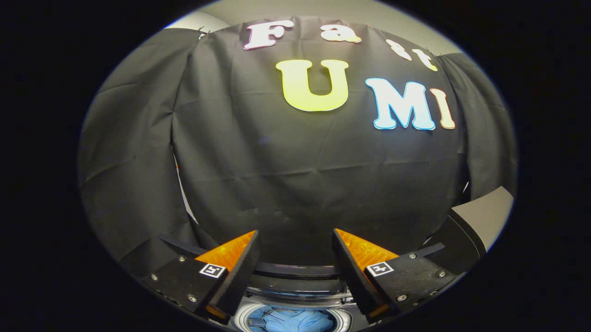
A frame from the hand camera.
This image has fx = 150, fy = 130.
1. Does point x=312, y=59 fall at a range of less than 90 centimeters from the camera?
Yes.
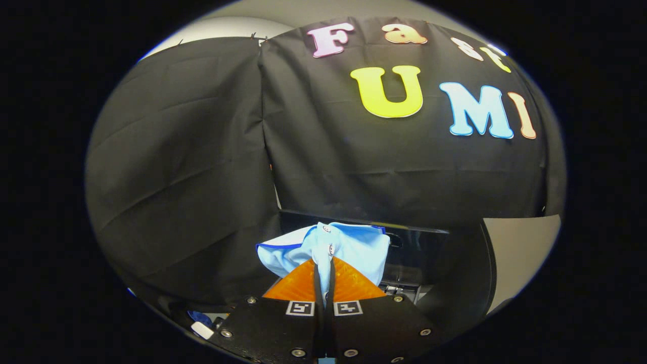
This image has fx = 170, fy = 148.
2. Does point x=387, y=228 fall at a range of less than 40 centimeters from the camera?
Yes.
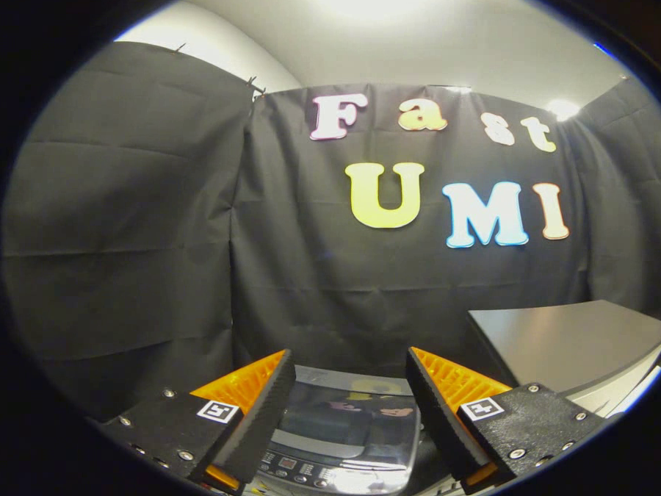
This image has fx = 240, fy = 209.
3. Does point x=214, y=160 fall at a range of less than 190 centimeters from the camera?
Yes.
